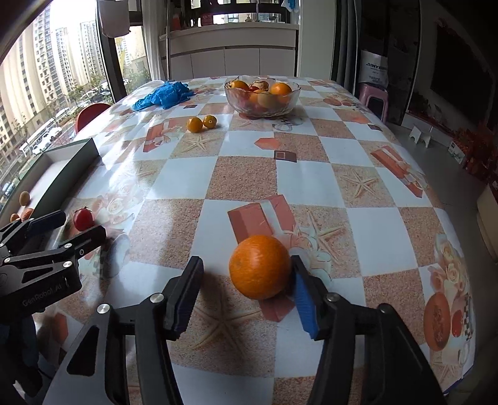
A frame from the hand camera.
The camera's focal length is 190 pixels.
- Sweeping your gaze down the frame from its upper edge, which would you notice first, the orange at (260, 262) or the blue glove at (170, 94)?
= the blue glove
- In the OpenGL convention, where the camera looks down the negative z axis, which object has the more negative z value, the blue glove or the orange at (260, 262)?
= the blue glove
- If the blue glove drifted to the right in the image, would it gain clearance from the orange at (260, 262)?
= no
- Imagine a barrier running down the right edge of the frame. Which would be nearer to it sideways, the orange at (260, 262) or the blue glove?
= the orange
- Which side of the photo is the red tomato at (83, 218) on, right or left?
= left
- Someone says the blue glove is farther from the camera than the orange at (260, 262). Are they right?
= yes
